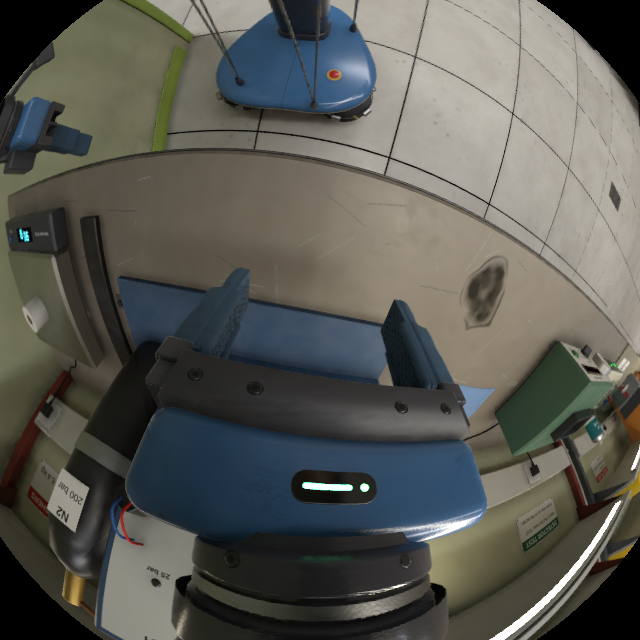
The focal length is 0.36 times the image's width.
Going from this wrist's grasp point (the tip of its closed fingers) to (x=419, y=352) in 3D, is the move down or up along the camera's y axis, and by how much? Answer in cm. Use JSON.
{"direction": "down", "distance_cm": 2.8}

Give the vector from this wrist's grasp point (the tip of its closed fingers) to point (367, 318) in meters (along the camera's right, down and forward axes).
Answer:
(0.061, 0.010, 0.141)

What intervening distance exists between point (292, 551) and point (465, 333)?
1.184 feet

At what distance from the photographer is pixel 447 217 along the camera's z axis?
0.215 meters

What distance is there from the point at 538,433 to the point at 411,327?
498 millimetres

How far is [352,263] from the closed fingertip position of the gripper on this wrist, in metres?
0.117

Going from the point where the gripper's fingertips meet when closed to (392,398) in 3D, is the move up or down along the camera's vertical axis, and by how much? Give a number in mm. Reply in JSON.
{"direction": "down", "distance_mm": 36}

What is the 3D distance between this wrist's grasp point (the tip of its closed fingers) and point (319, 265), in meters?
0.113

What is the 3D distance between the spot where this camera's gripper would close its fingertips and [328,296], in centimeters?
12.5

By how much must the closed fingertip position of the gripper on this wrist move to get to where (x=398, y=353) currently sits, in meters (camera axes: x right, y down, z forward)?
(0.046, 0.032, -0.024)

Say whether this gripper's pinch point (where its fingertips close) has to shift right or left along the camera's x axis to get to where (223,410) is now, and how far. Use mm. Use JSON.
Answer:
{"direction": "left", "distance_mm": 24}

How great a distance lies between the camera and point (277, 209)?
21.9cm

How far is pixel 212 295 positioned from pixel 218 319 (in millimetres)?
19

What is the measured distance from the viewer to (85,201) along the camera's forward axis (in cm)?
18.3

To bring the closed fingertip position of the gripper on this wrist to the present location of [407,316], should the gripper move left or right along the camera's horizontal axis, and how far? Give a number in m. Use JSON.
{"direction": "right", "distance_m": 0.053}

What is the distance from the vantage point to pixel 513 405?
15.26 inches

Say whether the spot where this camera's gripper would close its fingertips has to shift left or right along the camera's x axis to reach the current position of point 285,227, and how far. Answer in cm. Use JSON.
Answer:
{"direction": "left", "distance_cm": 3.6}

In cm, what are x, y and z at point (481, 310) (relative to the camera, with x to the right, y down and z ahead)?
(23.4, -1.4, 28.2)

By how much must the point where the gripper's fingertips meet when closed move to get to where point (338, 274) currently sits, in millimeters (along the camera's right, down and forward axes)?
(21, -40, 107)

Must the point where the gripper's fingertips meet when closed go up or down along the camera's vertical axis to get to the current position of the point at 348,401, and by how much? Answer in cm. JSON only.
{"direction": "down", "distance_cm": 3.5}
